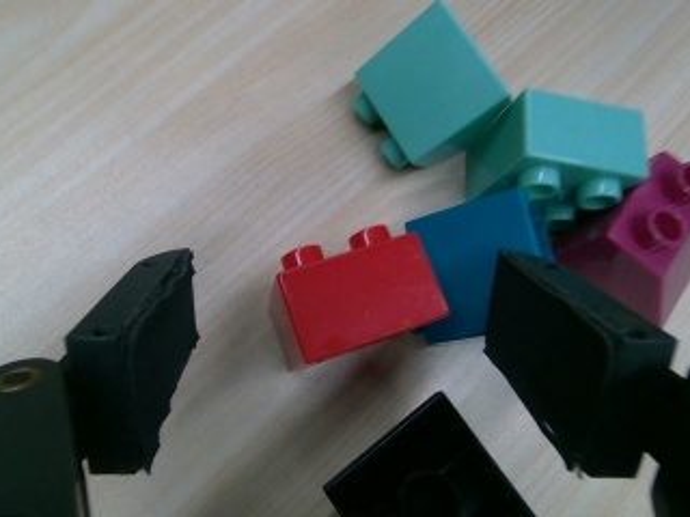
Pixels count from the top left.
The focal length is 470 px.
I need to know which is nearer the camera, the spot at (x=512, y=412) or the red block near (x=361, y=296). The red block near (x=361, y=296).
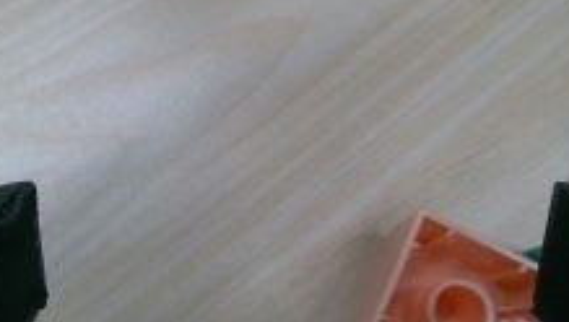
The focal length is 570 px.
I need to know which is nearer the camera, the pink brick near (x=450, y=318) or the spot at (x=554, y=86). The pink brick near (x=450, y=318).
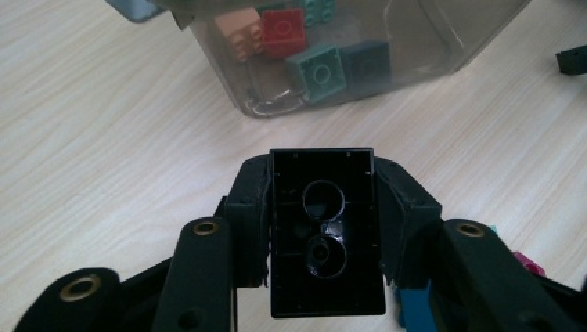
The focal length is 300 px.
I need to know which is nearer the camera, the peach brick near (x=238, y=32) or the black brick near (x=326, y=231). The black brick.
